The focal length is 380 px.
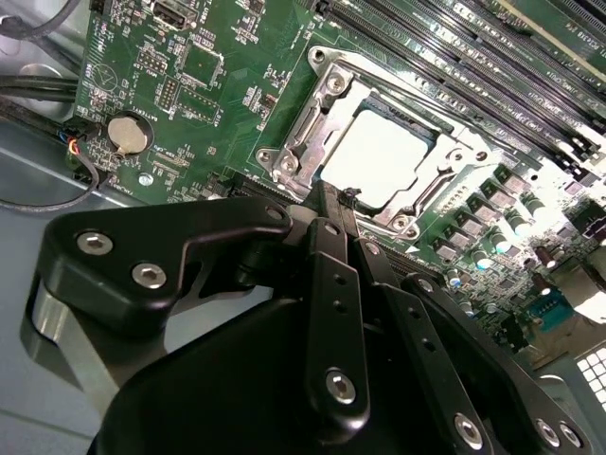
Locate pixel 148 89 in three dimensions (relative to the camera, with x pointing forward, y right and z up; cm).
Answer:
(18.0, -7.4, 6.6)

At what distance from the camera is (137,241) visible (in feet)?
0.251

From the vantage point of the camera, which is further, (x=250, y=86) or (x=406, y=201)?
(x=406, y=201)

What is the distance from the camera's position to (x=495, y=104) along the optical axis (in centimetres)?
17.1

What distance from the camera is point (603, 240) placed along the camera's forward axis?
0.196 meters

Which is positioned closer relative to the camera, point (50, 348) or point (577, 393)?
point (50, 348)

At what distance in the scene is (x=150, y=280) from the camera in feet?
0.229

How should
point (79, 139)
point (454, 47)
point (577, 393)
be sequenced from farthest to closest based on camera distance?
point (577, 393), point (79, 139), point (454, 47)

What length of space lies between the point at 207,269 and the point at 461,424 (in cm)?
6.5

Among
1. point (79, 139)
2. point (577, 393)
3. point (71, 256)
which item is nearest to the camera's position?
point (71, 256)

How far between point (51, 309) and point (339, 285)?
0.197ft

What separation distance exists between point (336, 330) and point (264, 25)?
13.9 cm

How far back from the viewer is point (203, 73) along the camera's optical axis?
0.571 feet

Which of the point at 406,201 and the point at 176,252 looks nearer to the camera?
the point at 176,252

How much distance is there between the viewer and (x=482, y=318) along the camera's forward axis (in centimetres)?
25.3

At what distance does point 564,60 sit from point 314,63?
0.350ft

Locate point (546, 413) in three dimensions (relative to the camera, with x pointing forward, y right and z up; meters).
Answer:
(0.083, 0.055, -0.042)

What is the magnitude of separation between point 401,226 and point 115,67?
164 mm

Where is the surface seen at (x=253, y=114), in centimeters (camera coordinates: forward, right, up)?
(18.3, -2.4, 5.4)

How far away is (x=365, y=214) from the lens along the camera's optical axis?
0.674ft

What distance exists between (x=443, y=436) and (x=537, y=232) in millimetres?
187

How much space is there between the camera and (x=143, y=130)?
0.187m

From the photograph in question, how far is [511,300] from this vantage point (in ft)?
0.788
